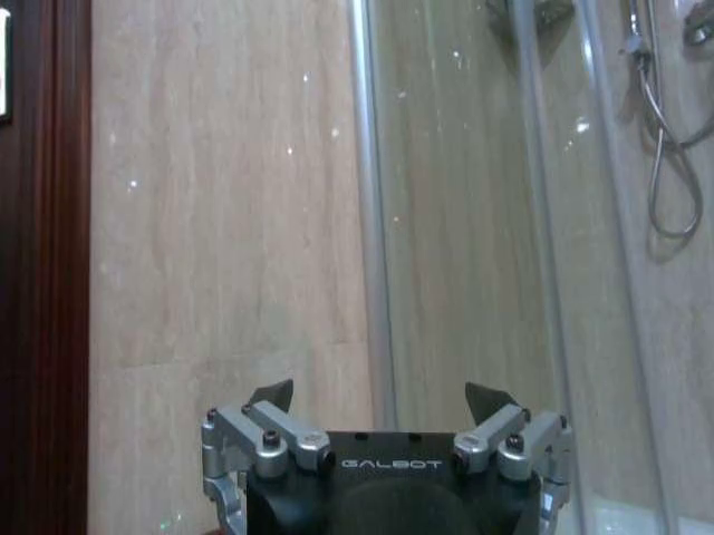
From the look of it, pixel (601, 308) is 19.4 inches from the camera.
Pixel (661, 251) has a depth from the camera of 42.2 inches.
Pixel (385, 417) appears at a camera distance of 29.2 inches.
